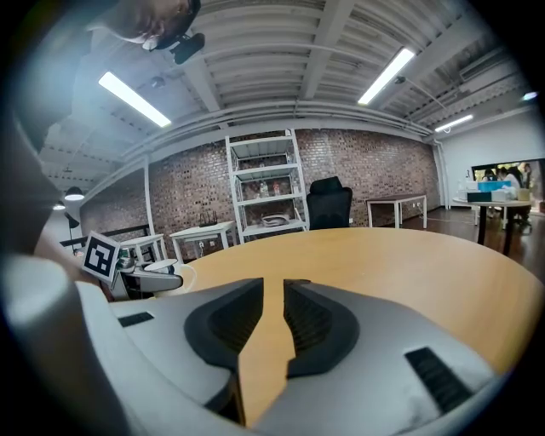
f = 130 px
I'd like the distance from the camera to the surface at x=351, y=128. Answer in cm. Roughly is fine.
I'd estimate 226 cm.
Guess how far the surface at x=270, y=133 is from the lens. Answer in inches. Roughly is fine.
I'd estimate 90 in.
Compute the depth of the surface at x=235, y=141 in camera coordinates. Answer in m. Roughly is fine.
Somewhere near 2.30 m.
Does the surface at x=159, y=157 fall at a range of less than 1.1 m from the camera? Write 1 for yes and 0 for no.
0
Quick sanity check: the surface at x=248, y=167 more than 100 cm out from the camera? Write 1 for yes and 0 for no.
1
